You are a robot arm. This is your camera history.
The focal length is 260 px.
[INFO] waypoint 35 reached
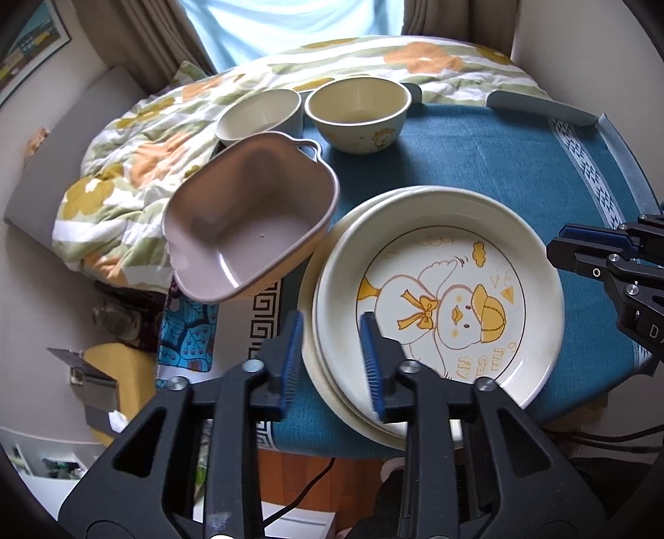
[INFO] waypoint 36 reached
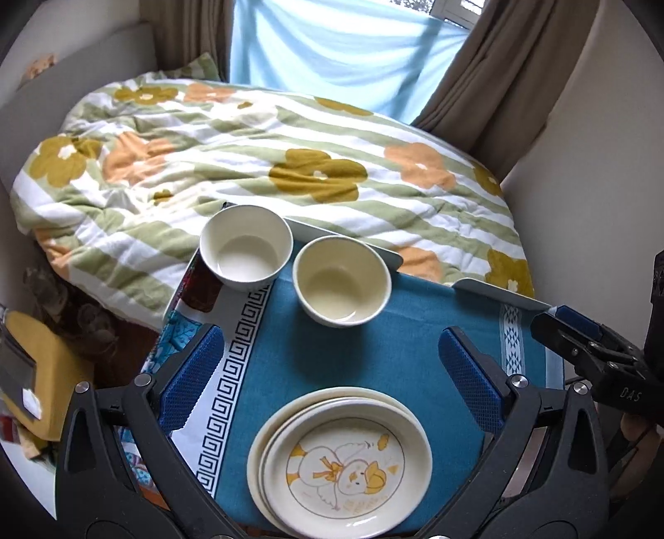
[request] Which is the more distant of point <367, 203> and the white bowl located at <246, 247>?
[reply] Point <367, 203>.
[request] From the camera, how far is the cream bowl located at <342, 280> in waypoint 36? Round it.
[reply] Approximately 13 inches.
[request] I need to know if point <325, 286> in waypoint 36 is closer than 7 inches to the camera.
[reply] Nope.
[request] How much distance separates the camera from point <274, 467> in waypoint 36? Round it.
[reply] Approximately 7 inches.
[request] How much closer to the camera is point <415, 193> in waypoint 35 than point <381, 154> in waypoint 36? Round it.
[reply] 27 inches.
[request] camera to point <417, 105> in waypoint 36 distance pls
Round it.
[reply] Approximately 47 inches.
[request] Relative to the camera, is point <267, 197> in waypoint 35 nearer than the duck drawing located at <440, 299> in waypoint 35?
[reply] Nope.
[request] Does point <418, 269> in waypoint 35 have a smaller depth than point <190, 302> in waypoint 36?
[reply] Yep.
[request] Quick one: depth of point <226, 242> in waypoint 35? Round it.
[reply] Approximately 10 inches.
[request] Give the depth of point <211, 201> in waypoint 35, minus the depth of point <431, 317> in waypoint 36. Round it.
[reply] -4 inches.
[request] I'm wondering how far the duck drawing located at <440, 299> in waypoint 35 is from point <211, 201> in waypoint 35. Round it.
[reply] Approximately 9 inches.
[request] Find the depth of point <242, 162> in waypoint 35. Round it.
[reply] Approximately 9 inches.
